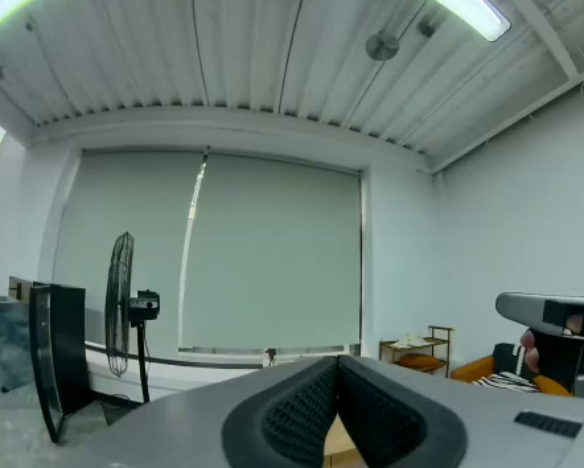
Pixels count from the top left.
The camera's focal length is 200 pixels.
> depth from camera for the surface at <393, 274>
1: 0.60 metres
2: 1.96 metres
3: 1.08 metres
2
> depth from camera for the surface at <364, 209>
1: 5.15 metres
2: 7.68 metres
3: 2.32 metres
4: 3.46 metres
3
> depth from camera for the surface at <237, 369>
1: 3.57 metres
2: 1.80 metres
2
